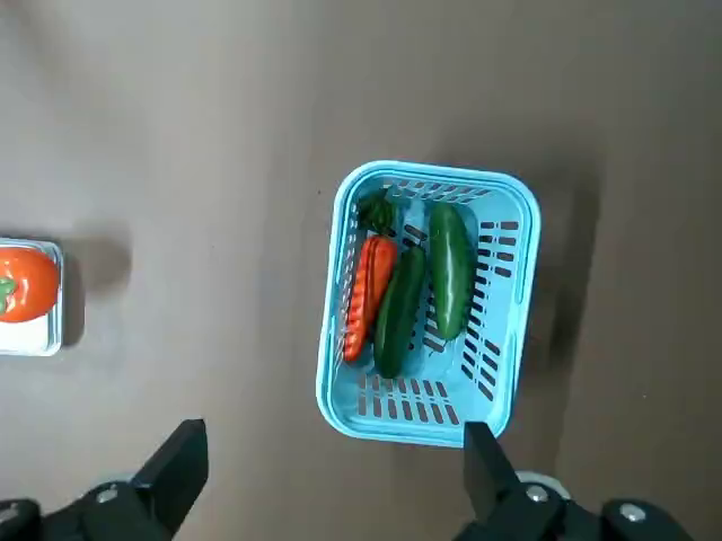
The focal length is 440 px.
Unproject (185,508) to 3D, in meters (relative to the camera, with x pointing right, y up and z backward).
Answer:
(-0.050, -0.067, -0.122)

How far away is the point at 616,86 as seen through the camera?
553 mm

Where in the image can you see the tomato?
[26,285]

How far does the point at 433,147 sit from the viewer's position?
0.557 metres

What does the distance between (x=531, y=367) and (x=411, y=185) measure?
1.028 ft

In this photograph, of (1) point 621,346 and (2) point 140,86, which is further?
(1) point 621,346

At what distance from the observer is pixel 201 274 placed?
57.1 cm

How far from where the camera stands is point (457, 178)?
420 millimetres

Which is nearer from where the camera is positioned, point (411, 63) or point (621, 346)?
point (411, 63)

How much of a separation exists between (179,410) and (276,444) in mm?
140

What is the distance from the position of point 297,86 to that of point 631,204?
459mm

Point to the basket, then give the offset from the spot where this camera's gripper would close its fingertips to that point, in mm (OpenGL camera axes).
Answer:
(429, 299), offset (97, 19, -422)

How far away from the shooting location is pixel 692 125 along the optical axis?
56.0cm

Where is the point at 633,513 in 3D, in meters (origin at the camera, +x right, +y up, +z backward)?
(0.057, -0.051, -0.092)

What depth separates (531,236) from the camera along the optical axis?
424 mm

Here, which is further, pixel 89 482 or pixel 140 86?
pixel 89 482

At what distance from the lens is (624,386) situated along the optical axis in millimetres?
599

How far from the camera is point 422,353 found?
58.4 cm

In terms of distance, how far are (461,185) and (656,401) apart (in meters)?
0.440
